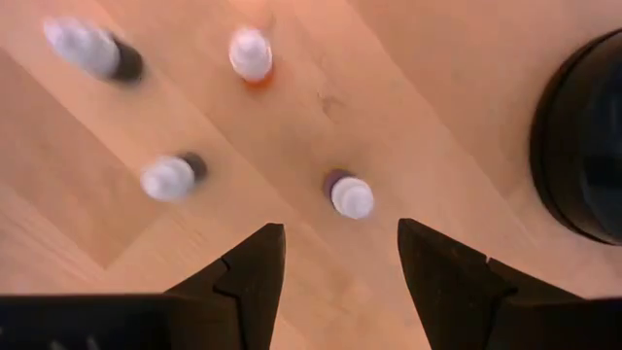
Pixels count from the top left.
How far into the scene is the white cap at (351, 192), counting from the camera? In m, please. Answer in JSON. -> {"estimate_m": 0.144}
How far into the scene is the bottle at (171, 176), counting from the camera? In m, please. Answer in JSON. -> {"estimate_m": 0.132}
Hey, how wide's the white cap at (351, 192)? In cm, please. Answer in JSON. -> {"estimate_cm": 1.9}
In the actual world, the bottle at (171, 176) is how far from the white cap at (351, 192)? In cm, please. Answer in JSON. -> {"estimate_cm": 7.9}
